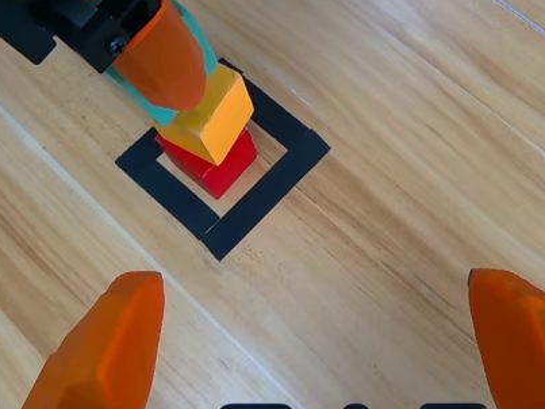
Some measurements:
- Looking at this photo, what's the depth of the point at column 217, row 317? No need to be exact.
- ~0.32 m
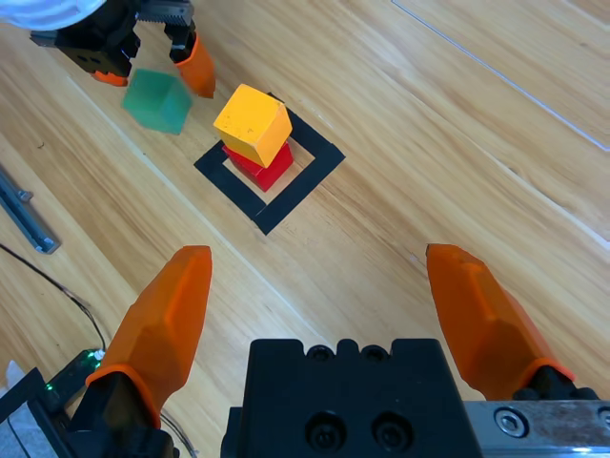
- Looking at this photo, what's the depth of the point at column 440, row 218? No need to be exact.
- ~0.32 m
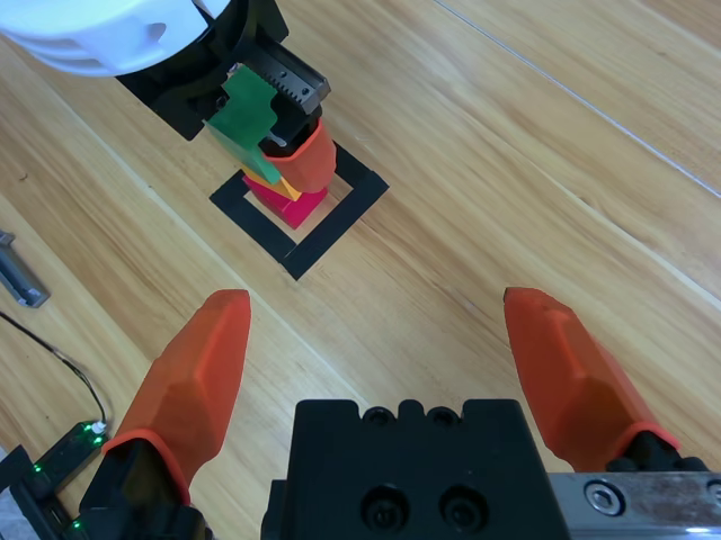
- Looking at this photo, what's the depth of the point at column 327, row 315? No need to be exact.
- ~0.33 m
